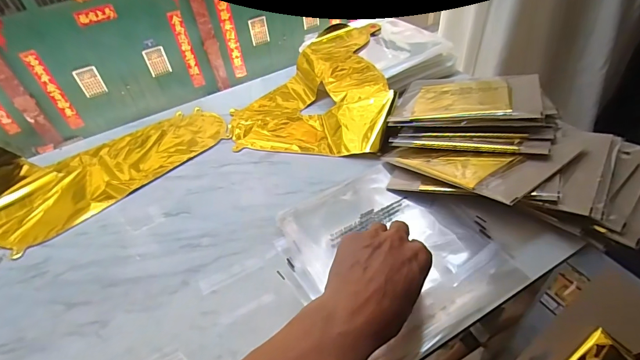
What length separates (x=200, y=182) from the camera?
53.6cm

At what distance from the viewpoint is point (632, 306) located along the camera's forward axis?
1008 mm

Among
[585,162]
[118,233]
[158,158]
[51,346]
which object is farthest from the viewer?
[158,158]

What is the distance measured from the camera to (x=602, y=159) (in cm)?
43.6

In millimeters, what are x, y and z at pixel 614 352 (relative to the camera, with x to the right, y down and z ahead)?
(226, 132, 276)

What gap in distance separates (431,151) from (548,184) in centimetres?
14.7

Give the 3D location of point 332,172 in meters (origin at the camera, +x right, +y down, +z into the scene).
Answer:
(0.018, -0.011, 0.527)

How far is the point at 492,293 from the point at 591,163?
210 millimetres

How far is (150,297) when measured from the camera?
0.407 metres

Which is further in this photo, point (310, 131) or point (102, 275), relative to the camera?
point (310, 131)

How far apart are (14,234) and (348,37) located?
2.136ft

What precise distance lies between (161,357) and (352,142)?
14.53 inches

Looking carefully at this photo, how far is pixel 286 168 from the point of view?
0.543m

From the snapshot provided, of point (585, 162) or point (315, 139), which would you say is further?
point (315, 139)

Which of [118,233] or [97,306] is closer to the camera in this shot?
[97,306]

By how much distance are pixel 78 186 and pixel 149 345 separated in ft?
1.056

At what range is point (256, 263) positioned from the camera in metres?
0.422

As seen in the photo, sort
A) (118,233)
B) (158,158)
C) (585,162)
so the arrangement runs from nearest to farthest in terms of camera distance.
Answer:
(585,162)
(118,233)
(158,158)

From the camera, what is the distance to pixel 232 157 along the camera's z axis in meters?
0.570

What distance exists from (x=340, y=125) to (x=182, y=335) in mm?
373

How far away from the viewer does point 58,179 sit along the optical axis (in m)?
0.573

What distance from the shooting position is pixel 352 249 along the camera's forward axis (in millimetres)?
318

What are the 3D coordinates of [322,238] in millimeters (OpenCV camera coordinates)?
(3, 72, 446)
